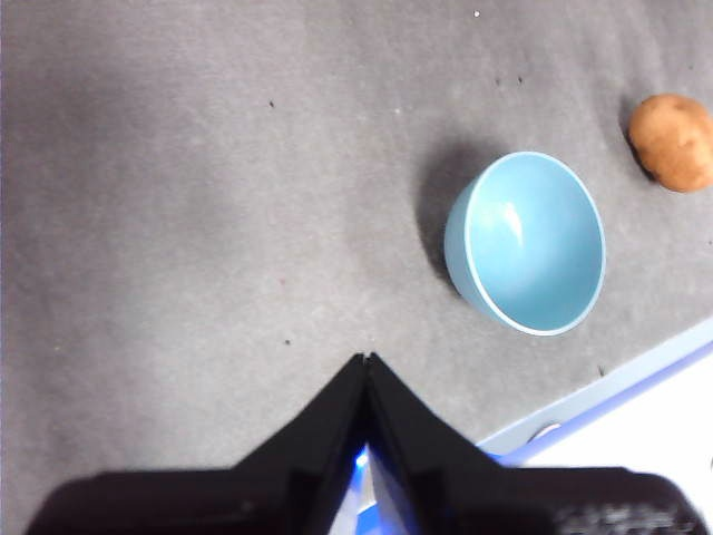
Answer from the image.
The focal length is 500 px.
In a top-bottom mirrored copy of this photo, which side shows the potato, right or left? Format: JSON Answer: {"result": "right"}
Say someone nudges the potato straight away from the middle of the picture. Would it slide right or left? Format: JSON Answer: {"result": "right"}
